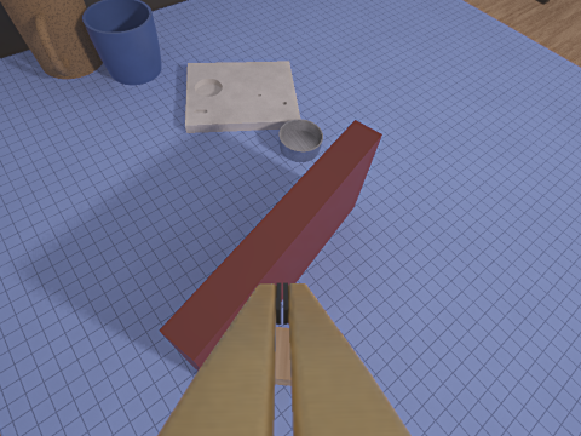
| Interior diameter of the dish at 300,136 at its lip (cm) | 5 cm |
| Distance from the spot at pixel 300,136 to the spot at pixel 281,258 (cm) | 23 cm |
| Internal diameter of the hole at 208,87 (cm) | 3 cm |
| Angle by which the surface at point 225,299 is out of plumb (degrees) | 90° |
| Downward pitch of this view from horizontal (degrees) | 58° |
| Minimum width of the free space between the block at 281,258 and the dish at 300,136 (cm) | 5 cm |
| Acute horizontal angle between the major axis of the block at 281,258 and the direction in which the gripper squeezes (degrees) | 53° |
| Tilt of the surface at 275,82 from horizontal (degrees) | 0° |
